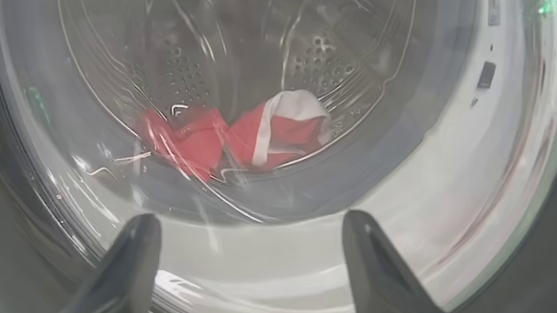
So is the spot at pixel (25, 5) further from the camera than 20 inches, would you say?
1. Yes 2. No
2.
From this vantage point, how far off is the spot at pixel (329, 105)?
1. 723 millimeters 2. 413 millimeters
2.
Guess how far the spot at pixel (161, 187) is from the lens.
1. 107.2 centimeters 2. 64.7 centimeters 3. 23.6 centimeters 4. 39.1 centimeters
4.
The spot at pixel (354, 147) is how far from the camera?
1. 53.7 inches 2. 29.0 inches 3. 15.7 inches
3.
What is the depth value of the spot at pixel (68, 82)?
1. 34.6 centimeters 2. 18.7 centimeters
1.
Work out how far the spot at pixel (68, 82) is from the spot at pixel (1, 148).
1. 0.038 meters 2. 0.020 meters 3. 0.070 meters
3.
